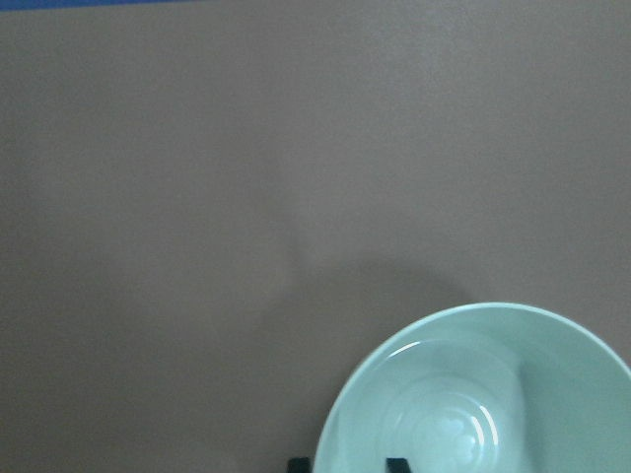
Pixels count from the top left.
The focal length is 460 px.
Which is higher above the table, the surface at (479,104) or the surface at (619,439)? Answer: the surface at (619,439)
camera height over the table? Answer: 18.5 cm
